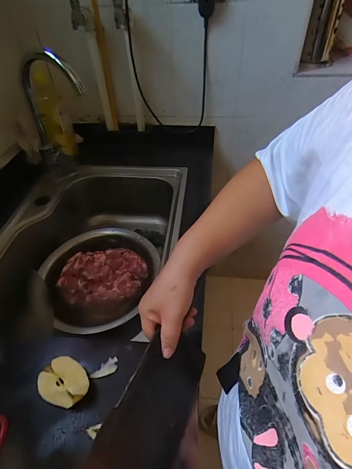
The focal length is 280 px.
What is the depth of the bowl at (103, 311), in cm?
71.8
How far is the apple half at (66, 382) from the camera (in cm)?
39.4
